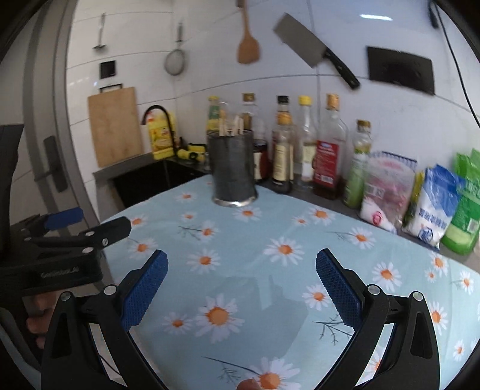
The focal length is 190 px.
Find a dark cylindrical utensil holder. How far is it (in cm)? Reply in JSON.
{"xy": [232, 164], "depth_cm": 38.9}
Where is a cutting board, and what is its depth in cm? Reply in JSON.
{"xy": [114, 117], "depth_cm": 67.0}
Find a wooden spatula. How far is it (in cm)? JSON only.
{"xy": [249, 49], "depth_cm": 45.1}
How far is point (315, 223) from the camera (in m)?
0.35
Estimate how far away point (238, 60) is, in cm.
50.1
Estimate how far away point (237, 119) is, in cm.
43.5
